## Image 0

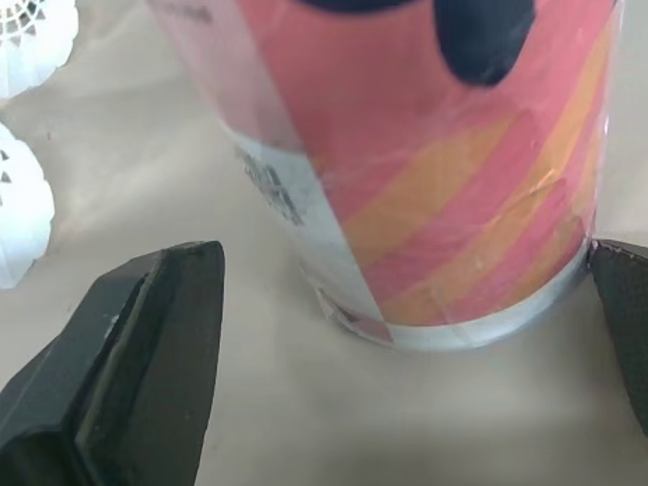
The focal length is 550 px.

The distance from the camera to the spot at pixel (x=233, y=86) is 2.3 inches.
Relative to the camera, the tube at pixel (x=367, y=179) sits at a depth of 2.4 inches.
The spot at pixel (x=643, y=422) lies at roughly 3.2 inches from the camera.
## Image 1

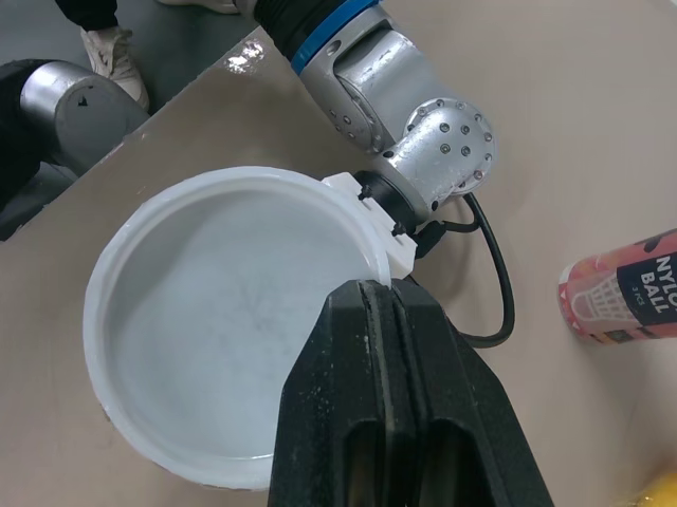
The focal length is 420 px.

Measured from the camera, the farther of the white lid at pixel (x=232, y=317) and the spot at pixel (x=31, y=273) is the spot at pixel (x=31, y=273).
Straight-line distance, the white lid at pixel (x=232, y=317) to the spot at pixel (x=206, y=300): 0.3 inches.
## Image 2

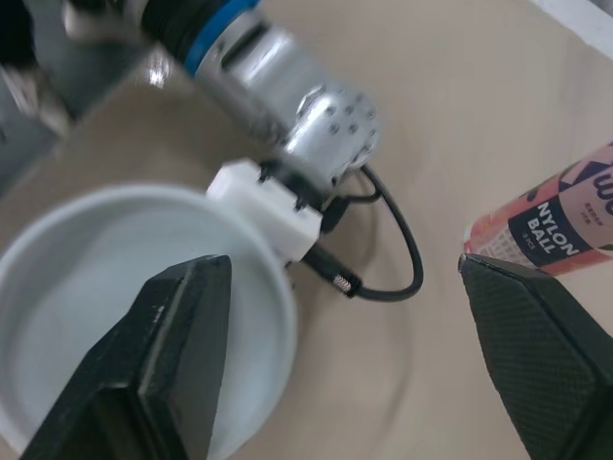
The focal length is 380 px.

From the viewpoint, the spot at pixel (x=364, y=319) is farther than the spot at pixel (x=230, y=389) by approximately 6.6 inches.
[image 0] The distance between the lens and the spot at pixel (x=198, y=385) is 3.2 inches.
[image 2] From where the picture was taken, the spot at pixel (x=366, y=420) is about 9.3 inches away.
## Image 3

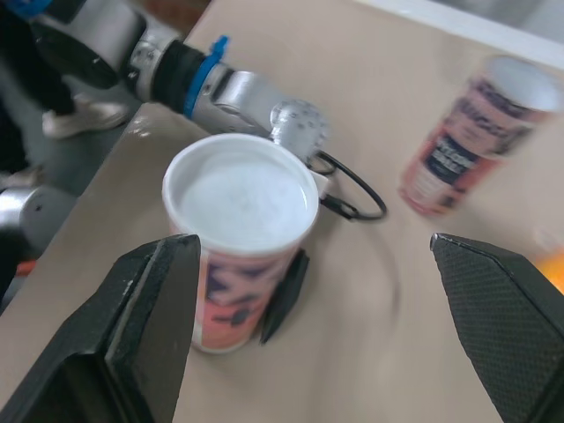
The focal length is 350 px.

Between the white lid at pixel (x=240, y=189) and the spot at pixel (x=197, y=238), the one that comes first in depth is the spot at pixel (x=197, y=238).
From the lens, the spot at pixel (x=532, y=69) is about 10.7 inches away.
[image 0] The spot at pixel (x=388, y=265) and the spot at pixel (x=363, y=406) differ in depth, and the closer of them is the spot at pixel (x=388, y=265).
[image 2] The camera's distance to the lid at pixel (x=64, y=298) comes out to 3.6 inches.
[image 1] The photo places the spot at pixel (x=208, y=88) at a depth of 10.5 inches.
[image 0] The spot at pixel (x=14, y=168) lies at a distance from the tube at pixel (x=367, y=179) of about 4.5 inches.
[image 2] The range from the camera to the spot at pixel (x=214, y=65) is 8.4 inches.
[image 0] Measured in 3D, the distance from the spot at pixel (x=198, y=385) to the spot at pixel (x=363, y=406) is 1.2 inches.
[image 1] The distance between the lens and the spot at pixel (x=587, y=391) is 11.4 inches.
